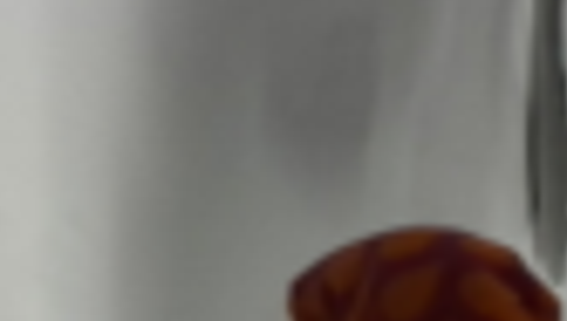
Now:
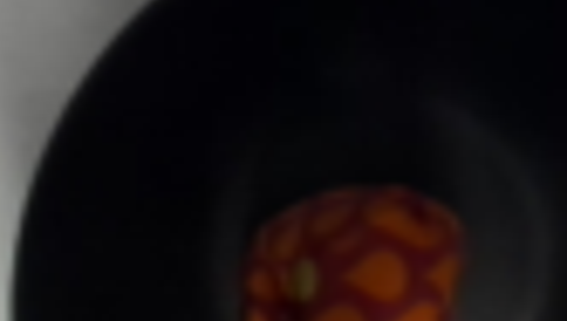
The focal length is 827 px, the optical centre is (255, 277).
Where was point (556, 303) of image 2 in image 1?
out of view
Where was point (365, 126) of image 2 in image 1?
out of view
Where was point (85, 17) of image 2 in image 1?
out of view
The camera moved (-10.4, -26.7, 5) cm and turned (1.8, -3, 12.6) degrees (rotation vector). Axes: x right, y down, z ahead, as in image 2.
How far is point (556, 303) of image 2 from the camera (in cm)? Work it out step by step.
Match in image 1: out of view, so can't triangulate
Depth ≈ 22.9 cm
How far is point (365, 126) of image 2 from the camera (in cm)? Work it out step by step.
Match in image 1: out of view, so can't triangulate
Depth ≈ 22.1 cm
